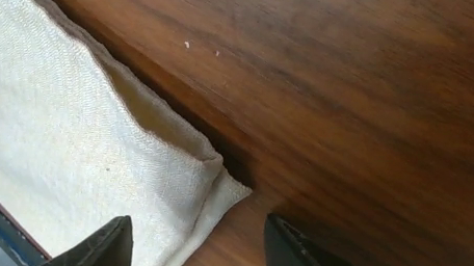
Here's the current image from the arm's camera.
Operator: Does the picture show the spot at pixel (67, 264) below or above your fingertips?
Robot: below
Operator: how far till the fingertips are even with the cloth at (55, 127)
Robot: 77 mm
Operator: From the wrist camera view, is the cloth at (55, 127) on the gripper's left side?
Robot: yes
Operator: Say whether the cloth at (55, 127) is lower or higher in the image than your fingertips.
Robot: higher
